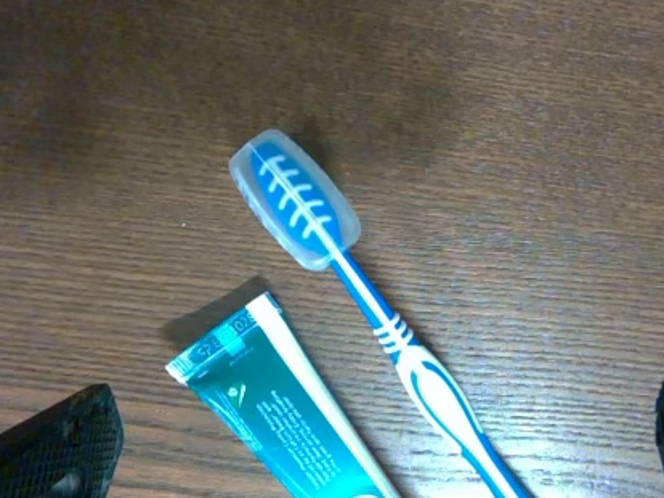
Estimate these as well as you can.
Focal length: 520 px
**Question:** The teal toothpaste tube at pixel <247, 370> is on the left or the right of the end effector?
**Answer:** left

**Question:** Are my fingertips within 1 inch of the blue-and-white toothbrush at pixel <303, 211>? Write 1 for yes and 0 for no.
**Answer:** 0

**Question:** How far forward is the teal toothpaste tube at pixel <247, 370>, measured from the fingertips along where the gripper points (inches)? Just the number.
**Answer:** 1.7

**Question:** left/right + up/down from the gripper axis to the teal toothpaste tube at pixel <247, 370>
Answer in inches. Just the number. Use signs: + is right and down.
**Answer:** [-1.3, 1.0]

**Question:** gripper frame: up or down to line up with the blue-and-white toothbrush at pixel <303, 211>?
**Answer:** up

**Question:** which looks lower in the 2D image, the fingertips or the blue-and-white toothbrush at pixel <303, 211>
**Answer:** the fingertips

